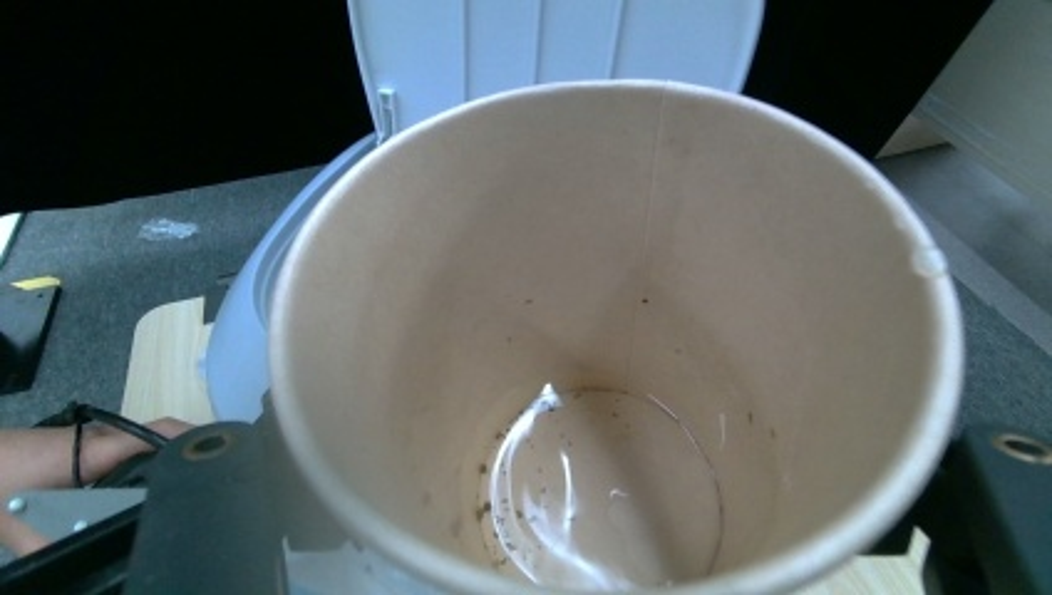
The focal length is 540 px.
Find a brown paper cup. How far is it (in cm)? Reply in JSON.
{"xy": [614, 360], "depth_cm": 16.9}
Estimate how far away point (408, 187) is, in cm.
9.9
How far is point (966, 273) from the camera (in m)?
1.409
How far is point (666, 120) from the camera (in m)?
0.105
